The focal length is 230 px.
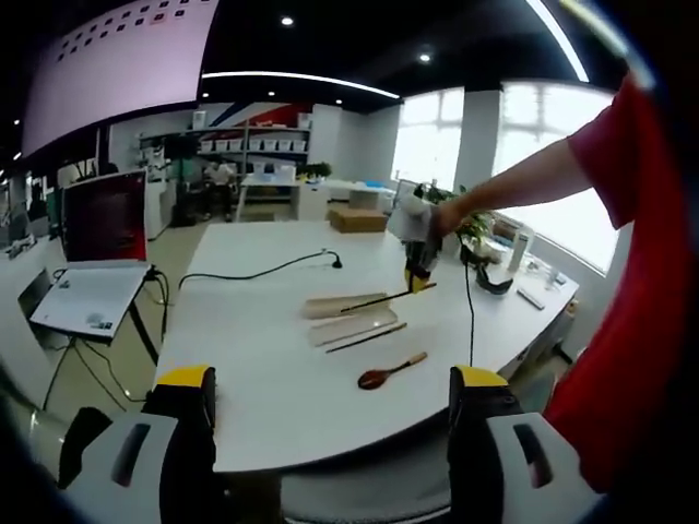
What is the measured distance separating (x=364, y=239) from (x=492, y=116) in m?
2.830

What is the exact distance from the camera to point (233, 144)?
486.0 cm

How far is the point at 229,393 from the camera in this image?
330 mm

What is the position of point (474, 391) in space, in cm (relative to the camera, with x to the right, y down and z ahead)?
(5.8, 5.6, 7.9)

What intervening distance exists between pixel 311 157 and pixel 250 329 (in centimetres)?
613.3

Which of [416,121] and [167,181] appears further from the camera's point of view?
[416,121]

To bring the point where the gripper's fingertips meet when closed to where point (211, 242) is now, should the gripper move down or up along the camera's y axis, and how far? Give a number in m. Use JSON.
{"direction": "up", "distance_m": 0.145}

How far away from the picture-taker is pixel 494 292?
30.86 inches

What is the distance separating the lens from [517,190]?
0.275m

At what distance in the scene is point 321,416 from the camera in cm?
32.6

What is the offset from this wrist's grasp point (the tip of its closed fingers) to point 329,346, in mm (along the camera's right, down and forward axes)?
(-27, 128, 358)

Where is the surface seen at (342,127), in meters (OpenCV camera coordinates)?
(-0.012, -3.876, 5.725)

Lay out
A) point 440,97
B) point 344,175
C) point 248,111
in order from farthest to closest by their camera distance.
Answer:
point 344,175 > point 248,111 > point 440,97

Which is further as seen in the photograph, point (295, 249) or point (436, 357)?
point (295, 249)

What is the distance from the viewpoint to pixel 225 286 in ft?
2.065

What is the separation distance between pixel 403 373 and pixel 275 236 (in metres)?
0.845

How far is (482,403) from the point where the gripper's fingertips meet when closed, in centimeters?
8.1

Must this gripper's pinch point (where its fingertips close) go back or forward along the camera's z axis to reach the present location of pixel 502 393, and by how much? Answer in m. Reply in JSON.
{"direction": "back", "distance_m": 0.052}

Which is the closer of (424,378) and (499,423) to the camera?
(499,423)

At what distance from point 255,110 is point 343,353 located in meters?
6.585

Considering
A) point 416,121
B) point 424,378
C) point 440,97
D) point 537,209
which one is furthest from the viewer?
point 416,121

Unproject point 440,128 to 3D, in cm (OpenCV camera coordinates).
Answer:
(171.7, -239.0, 329.0)

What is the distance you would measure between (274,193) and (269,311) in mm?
4897

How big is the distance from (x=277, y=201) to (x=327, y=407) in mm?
5139

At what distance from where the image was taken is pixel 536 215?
6.249ft

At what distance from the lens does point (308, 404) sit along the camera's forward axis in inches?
13.58

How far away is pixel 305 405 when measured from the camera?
34.2cm
